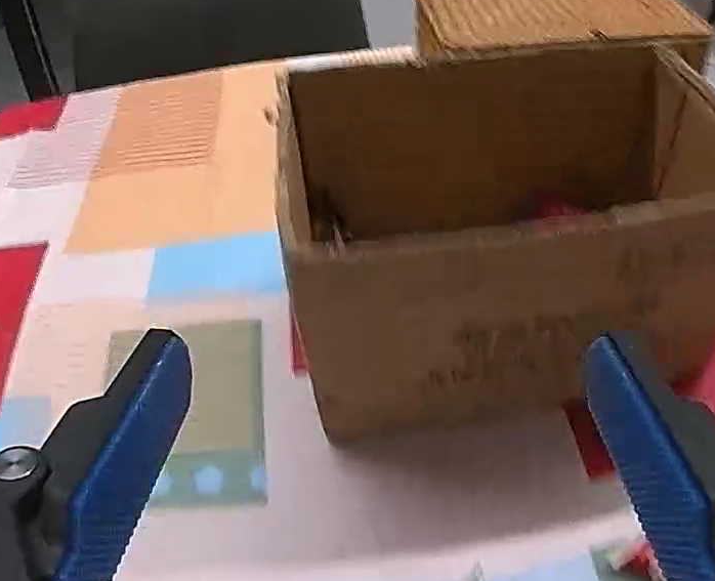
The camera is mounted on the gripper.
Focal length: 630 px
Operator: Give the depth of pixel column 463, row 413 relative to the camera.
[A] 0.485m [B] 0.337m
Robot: B
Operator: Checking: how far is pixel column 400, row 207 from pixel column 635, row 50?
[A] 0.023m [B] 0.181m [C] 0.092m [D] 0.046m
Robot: B
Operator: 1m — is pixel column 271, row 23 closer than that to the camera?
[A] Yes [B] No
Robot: A
